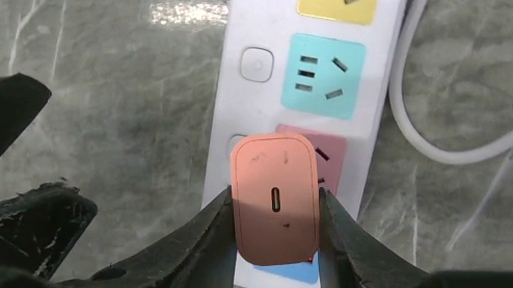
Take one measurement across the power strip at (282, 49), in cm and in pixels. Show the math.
Physical span: about 7.7 cm
Endpoints: (224, 41), (390, 65)
Span in pixels = sqrt((390 - 224)^2 + (65 - 41)^2) = 168 px
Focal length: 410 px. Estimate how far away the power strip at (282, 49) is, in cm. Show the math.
Distance = focal length * physical span / span in pixels = 410 * 7.7 / 168 = 18.8 cm
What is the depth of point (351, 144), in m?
0.187
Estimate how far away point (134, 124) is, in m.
0.243
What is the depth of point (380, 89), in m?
0.179
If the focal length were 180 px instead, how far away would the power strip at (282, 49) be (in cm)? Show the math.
Distance = focal length * physical span / span in pixels = 180 * 7.7 / 168 = 8.2 cm
